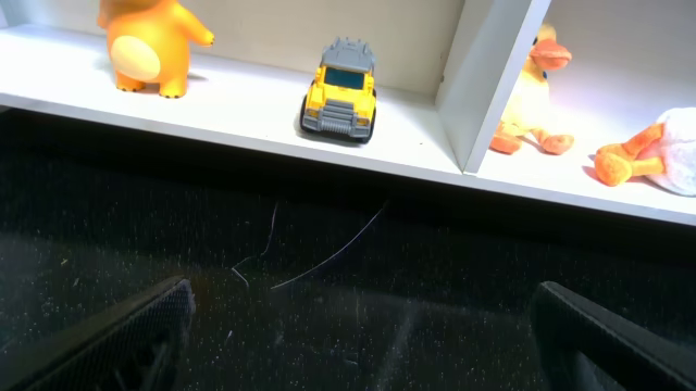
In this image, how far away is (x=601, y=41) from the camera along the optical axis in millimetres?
354

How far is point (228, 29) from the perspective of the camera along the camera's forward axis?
426 millimetres

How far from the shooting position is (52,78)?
0.33 m

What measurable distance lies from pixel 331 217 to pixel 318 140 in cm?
9.8

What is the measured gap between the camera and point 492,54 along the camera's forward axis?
287 millimetres

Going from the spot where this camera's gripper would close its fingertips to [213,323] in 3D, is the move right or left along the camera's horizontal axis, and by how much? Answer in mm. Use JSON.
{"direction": "left", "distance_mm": 91}

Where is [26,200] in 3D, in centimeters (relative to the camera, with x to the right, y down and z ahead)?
(-29.0, 0.4, 32.2)

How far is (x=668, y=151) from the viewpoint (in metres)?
0.31

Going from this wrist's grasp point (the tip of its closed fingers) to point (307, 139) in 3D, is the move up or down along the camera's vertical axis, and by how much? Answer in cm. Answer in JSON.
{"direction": "up", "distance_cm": 8.5}

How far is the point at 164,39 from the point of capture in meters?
0.30

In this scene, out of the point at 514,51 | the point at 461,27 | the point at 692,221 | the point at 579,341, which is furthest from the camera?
the point at 461,27

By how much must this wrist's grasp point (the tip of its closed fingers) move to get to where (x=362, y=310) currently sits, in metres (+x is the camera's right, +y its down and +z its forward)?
(0.018, 0.055, 0.184)

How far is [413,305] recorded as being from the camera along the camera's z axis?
293 millimetres

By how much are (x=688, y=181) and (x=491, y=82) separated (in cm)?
19.4

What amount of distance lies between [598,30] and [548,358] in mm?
397

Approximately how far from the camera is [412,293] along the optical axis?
0.995 feet

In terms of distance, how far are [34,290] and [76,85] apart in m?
0.19

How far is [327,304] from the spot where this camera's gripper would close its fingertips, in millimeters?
191

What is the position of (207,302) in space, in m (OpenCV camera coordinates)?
(-0.100, 0.080, 0.264)

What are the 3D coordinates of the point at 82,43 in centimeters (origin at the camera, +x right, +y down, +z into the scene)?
(-30.4, -18.0, 41.2)

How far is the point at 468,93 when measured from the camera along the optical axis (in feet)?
1.06

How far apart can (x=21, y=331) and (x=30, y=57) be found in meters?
0.29

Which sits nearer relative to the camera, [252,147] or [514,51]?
[514,51]

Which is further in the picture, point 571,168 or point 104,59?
point 104,59

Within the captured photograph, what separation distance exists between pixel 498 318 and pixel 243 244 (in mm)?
231

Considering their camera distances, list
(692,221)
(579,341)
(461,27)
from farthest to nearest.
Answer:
(461,27)
(692,221)
(579,341)

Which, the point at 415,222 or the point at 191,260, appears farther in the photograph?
the point at 415,222
